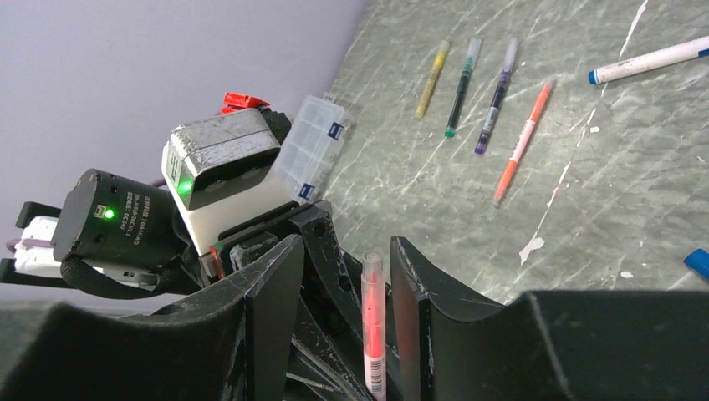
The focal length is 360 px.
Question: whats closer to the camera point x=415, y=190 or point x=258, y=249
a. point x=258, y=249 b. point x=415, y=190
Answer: a

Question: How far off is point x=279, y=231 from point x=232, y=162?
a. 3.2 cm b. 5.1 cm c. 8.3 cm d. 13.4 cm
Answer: b

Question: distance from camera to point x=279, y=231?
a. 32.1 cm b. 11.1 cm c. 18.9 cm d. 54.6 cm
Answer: c

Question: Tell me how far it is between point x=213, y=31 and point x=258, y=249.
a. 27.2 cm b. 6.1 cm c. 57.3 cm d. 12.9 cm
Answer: c

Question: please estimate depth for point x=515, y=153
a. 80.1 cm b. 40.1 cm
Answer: b

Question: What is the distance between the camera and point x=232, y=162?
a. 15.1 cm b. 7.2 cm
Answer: a

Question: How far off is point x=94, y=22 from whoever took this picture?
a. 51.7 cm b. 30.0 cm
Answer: a

